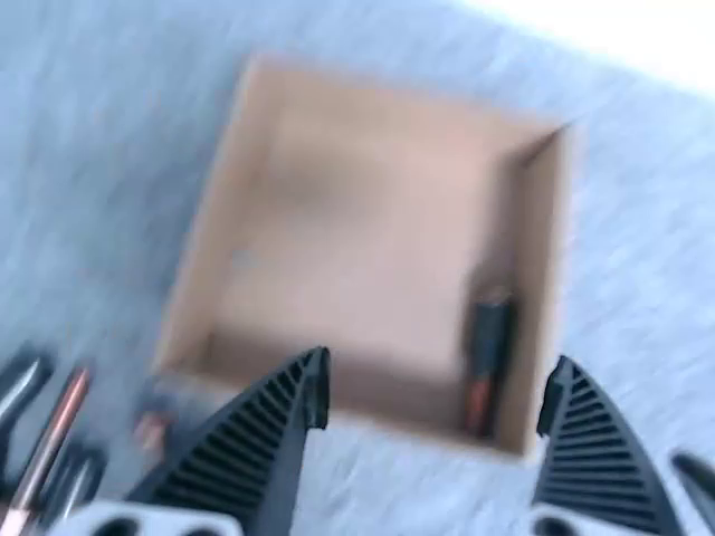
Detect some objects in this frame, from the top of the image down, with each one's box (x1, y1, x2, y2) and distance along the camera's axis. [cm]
1. cardboard box: [158, 59, 568, 454]; 25.8 cm
2. black and orange marker: [465, 286, 515, 439]; 23.3 cm

